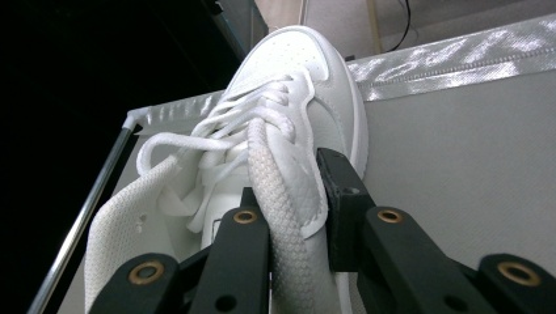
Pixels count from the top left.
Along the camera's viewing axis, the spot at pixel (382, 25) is 1.445 m out.
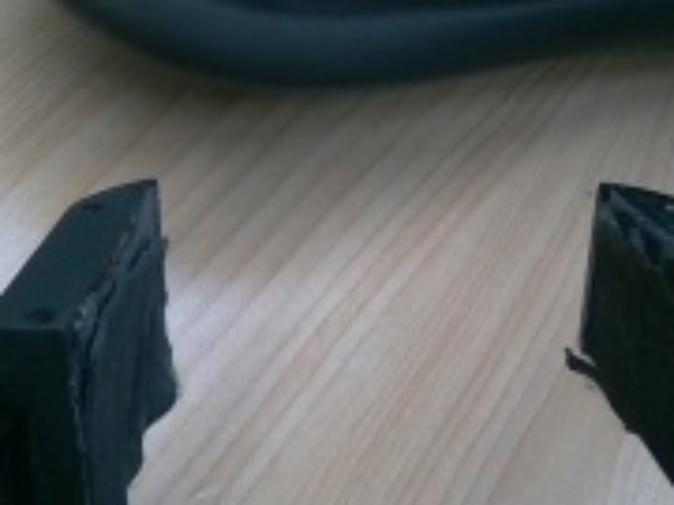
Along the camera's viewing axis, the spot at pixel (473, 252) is 0.202 m out.
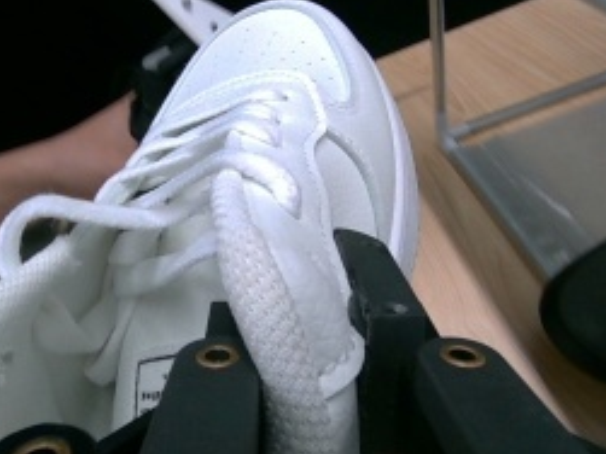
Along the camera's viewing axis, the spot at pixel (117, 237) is 0.135 m out.
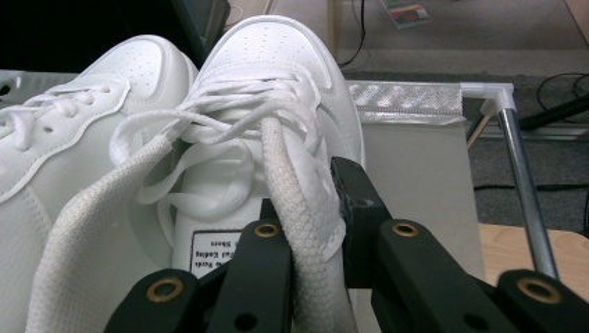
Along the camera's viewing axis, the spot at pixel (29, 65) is 1.088 m out.
